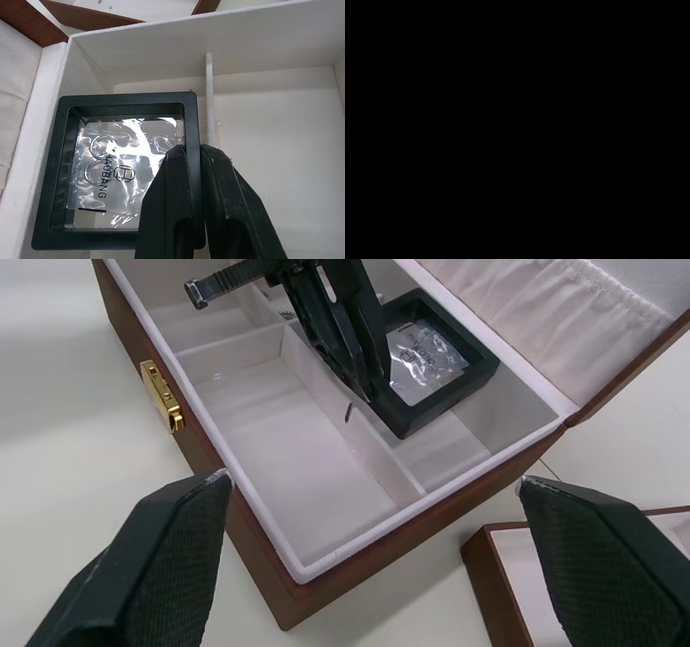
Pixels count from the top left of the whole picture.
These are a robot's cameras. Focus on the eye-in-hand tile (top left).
Measured from the camera, point <84, 131> is 4.2 inches away.
Measured from the camera, the display case at <121, 168> is 4.0 inches away.
Measured from the camera, point <47, 194> is 3.6 inches away.
Measured from the camera, point <307, 115> is 5.2 inches away.
